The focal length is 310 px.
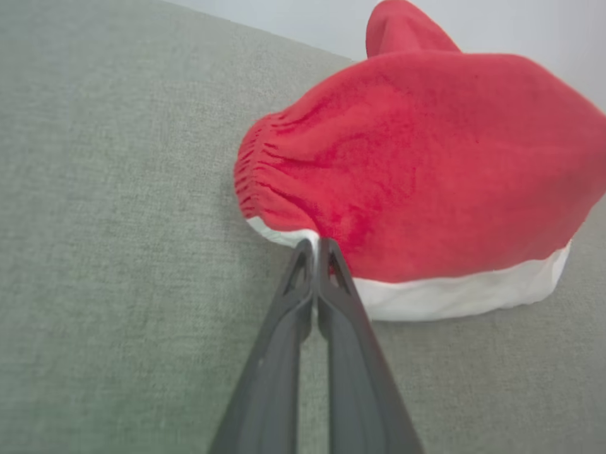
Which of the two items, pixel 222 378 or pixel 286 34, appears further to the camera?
pixel 286 34

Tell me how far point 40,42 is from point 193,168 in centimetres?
14.6

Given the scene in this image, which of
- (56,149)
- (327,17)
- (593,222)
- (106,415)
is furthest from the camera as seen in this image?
(327,17)

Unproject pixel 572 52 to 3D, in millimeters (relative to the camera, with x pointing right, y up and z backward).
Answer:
(515, 334, -539)

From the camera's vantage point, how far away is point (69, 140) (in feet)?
0.481

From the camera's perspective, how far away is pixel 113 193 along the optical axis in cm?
13.7

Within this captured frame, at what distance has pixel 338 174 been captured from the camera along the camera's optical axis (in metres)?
0.115

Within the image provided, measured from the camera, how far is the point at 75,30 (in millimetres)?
207

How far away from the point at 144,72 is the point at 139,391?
7.39 inches

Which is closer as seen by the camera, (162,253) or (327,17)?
(162,253)

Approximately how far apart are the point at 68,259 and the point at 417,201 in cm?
13.7

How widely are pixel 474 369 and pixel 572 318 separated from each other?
102mm

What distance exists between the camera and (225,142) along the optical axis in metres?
0.177

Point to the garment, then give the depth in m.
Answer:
(430, 157), 0.118 m

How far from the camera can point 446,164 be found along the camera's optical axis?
11.8cm

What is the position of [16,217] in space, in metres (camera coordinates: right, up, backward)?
(-0.114, 0.004, -0.120)

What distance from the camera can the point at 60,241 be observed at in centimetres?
12.1

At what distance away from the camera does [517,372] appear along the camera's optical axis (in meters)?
0.157
